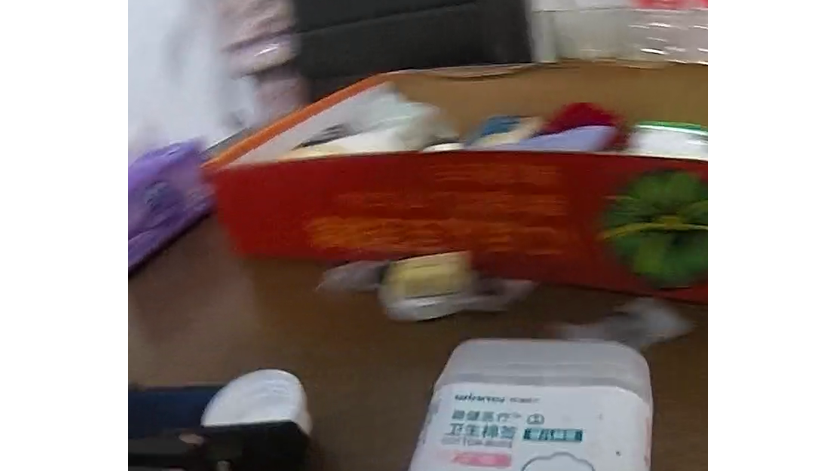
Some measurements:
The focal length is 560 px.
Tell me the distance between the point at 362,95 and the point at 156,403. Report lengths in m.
0.359
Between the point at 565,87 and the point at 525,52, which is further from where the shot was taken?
point at 525,52
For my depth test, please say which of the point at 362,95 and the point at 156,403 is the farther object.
point at 362,95
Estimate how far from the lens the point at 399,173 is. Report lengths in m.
0.279
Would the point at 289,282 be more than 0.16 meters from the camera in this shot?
Yes.
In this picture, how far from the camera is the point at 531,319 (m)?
0.247
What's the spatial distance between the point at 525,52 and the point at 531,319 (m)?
0.415
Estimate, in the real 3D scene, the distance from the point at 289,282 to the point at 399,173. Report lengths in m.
0.105
